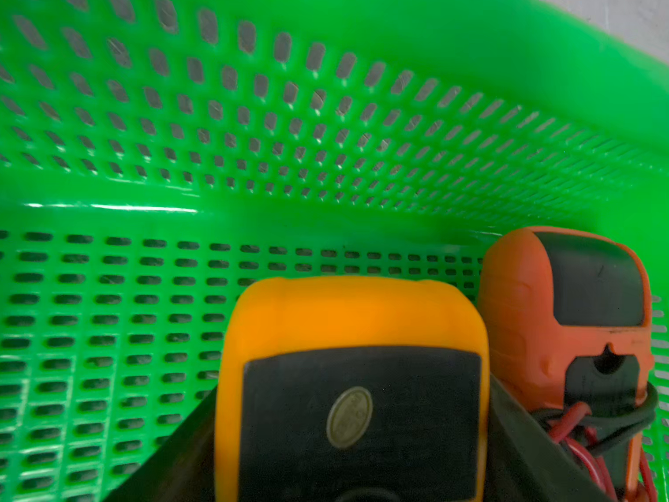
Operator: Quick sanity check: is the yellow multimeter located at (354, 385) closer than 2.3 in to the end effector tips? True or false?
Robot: true
